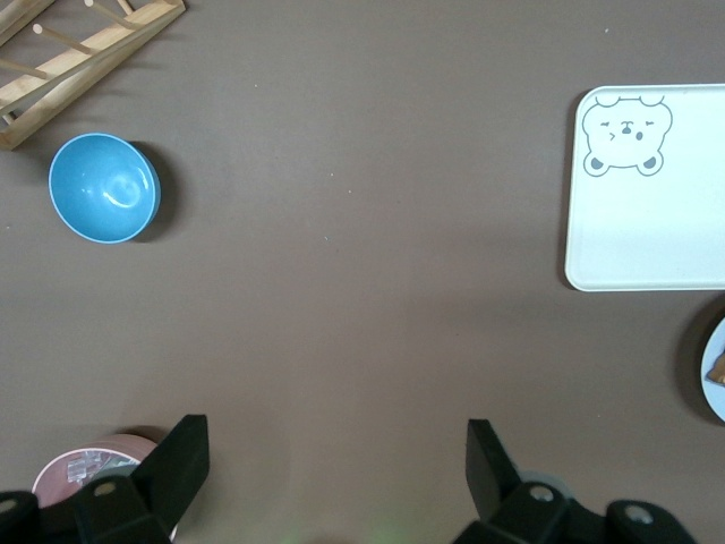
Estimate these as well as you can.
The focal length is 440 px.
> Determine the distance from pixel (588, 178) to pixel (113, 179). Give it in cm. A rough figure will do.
63 centimeters
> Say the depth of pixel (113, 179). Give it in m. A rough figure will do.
0.58 meters
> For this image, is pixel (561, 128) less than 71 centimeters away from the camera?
yes
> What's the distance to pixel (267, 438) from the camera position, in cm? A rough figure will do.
66 centimeters
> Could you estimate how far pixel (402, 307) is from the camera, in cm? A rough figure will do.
62 centimeters
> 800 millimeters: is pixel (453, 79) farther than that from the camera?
no
